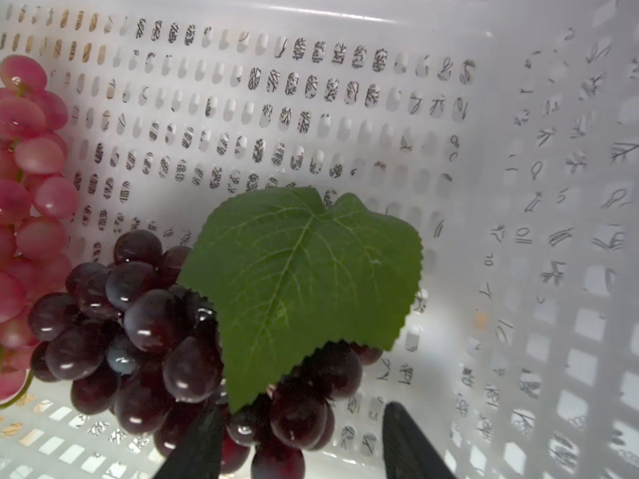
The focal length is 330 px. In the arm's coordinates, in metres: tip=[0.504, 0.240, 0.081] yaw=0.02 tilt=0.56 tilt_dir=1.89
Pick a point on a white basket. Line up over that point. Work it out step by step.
White basket: at (632, 20)
Where the gripper would land: (303, 410)
Offset right in the image ≈ 0.092 m
Offset up in the image ≈ 0.106 m
Image right, in the arm's axes = (cos(yaw), sin(yaw)) = (cos(0.02), sin(0.02)) = (1.000, 0.020)
Image up, in the arm's axes = (-sin(yaw), cos(yaw)) = (-0.020, 1.000)
Move = offset right · image right + offset up · image up = 0.092 · (1.000, 0.020) + 0.106 · (-0.020, 1.000) = (0.090, 0.108) m
New position = tip + move = (0.504, 0.240) + (0.090, 0.108) = (0.594, 0.348) m
Distance to move = √(0.090² + 0.108²) = 0.141 m
Lined up before moving (within 0.02 m)? 0.141 ≥ 0.02, so no
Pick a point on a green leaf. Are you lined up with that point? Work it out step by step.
Green leaf: at (305, 274)
Where the gripper would land: (303, 410)
Offset right in the image ≈ 0.002 m
Offset up in the image ≈ 0.039 m
Image right, in the arm's axes = (cos(yaw), sin(yaw)) = (cos(0.02), sin(0.02)) = (1.000, 0.020)
Image up, in the arm's axes = (-sin(yaw), cos(yaw)) = (-0.020, 1.000)
Move = offset right · image right + offset up · image up = 0.002 · (1.000, 0.020) + 0.039 · (-0.020, 1.000) = (0.001, 0.039) m
New position = tip + move = (0.504, 0.240) + (0.001, 0.039) = (0.505, 0.279) m
Distance to move = √(0.001² + 0.039²) = 0.039 m
Lined up (within 0.02 m)? 0.039 ≥ 0.02, so no
